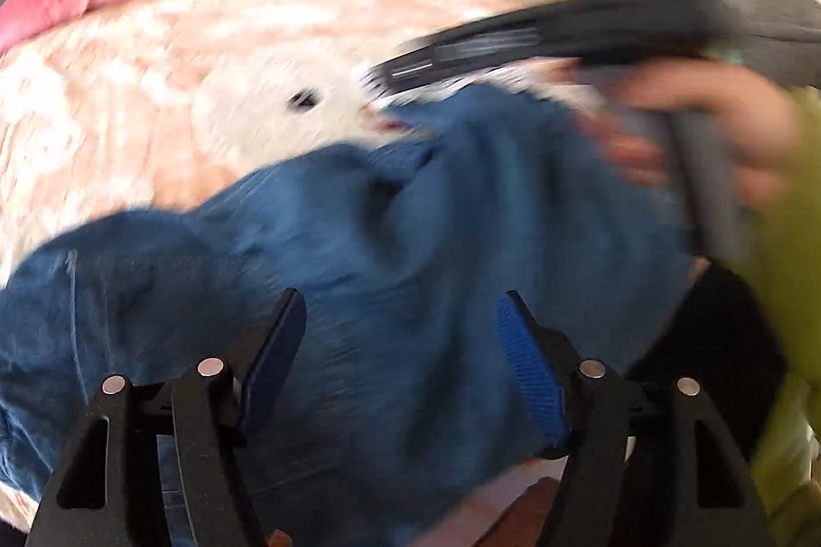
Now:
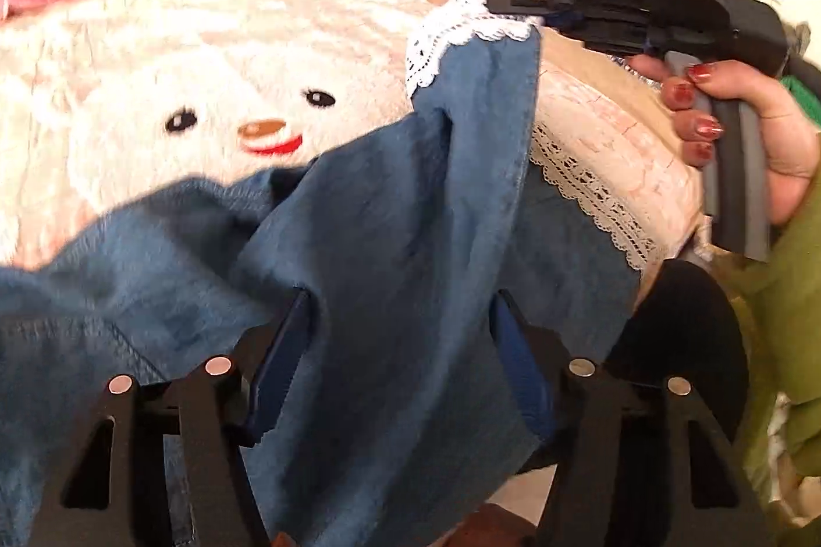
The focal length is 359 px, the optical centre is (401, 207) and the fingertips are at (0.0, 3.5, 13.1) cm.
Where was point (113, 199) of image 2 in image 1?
[253, 162]
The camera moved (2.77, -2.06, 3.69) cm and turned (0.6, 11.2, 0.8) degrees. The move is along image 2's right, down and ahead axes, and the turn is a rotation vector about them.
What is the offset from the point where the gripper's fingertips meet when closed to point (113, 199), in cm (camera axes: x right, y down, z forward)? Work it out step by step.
Same point in image 1: (253, 162)
Lens distortion: too large to triangulate
Depth ≈ 15.2 cm
Right of the camera ≈ -16.1 cm
Down from the camera ≈ -0.5 cm
Offset = (right, down, depth) - fingertips = (-16.1, -0.5, 15.2) - (0.0, 3.5, 13.1) = (-16.1, -4.0, 2.1) cm
Is that point where the fingertips would close? no
